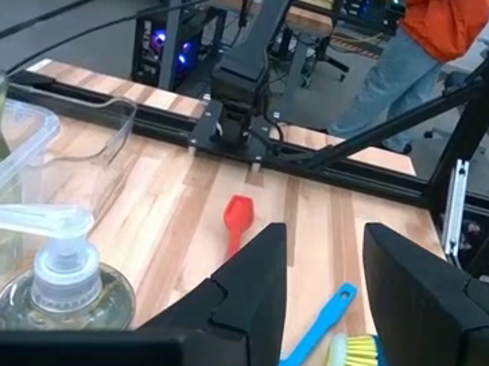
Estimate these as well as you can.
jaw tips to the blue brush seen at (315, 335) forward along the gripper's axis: 281 mm
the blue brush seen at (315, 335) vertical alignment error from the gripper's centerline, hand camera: Down by 271 mm
